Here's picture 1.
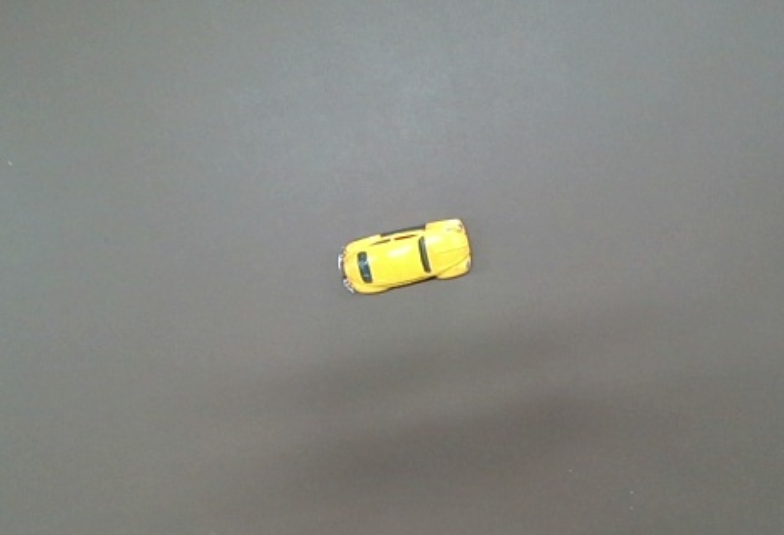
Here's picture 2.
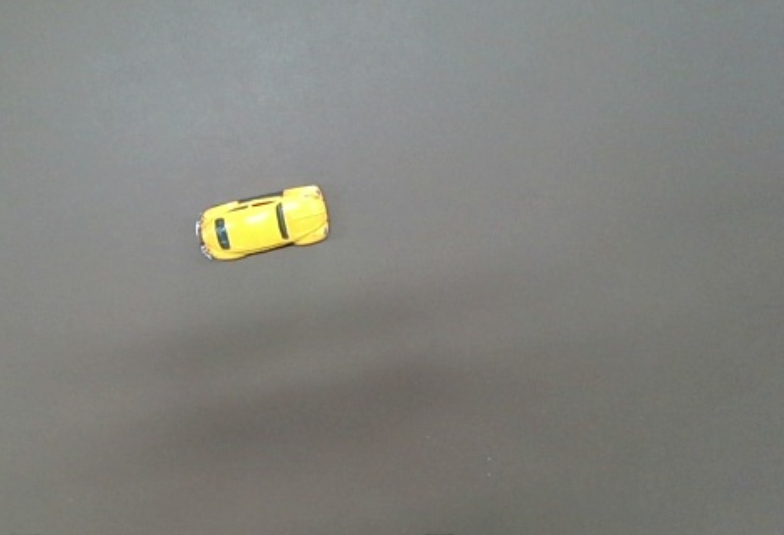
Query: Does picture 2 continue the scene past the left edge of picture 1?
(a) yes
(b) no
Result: (b) no
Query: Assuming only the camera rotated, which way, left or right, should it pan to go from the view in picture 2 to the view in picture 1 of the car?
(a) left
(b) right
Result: (a) left
